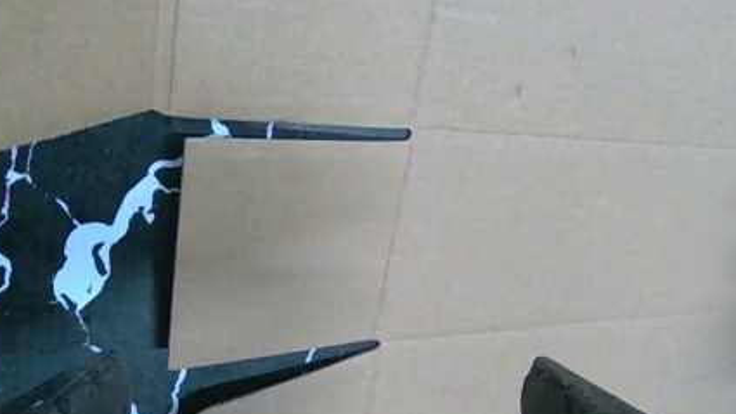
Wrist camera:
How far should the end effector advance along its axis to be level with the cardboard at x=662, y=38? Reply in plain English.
In the pointing direction, the distance still to close between the jaws and the cardboard at x=662, y=38 is 10 cm.
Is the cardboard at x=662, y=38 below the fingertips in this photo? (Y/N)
N.
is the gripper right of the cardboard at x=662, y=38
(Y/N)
N
